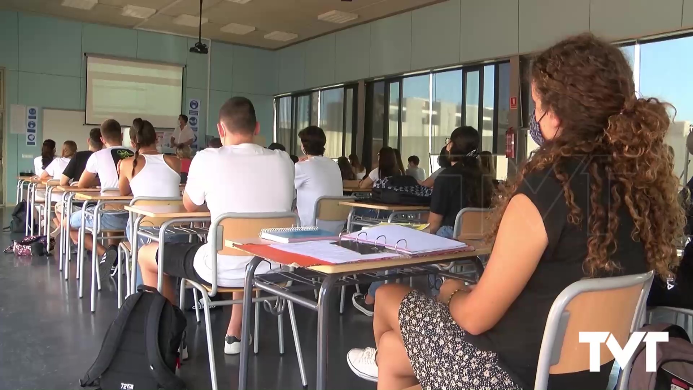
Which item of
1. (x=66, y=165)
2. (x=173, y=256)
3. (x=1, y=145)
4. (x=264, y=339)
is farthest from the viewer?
(x=1, y=145)

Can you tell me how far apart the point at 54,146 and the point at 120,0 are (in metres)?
3.31

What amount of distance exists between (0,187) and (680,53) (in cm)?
1040

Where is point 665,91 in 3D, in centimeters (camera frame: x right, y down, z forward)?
(331, -107, 568)

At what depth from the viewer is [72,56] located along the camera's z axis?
9.87 meters

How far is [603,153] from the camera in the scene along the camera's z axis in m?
1.09

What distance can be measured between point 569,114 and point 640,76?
5.60m

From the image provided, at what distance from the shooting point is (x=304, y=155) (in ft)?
12.8

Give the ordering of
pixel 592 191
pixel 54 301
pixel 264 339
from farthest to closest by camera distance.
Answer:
pixel 54 301 → pixel 264 339 → pixel 592 191

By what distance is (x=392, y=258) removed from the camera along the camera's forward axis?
133 centimetres

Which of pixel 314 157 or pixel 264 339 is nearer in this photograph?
pixel 264 339

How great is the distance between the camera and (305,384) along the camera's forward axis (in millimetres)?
2203

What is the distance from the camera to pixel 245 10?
8.77 meters

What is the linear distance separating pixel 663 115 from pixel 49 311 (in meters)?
3.21

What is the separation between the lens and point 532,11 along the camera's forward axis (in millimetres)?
6695

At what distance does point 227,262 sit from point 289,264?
0.90 metres

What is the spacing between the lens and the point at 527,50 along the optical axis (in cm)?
679

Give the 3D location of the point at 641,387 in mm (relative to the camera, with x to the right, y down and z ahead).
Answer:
(719, 469, 1329)

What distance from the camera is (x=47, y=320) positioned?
9.72ft

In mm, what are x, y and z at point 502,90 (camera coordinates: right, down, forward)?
(2092, -1408, 7328)

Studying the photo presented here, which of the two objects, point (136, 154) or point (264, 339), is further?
point (136, 154)

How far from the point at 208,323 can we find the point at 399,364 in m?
0.93

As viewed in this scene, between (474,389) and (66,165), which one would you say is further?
(66,165)
